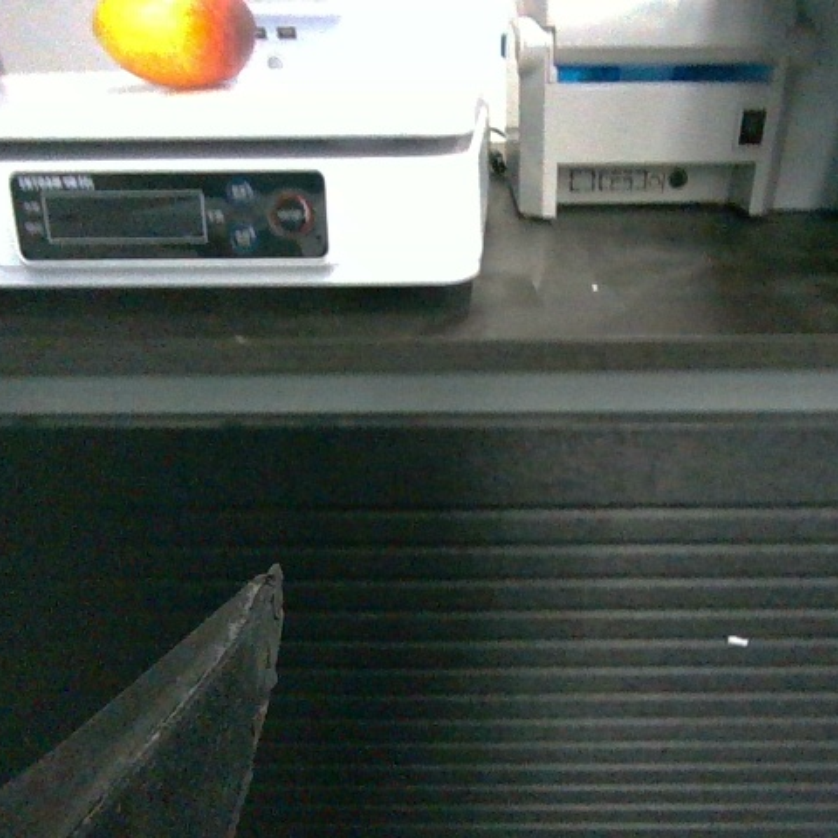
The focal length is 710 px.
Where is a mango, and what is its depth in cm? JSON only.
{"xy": [175, 41], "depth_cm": 34.8}
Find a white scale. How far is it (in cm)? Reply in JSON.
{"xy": [203, 192], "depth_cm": 28.8}
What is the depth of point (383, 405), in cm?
31.6
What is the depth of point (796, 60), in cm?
43.2
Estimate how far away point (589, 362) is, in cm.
30.8
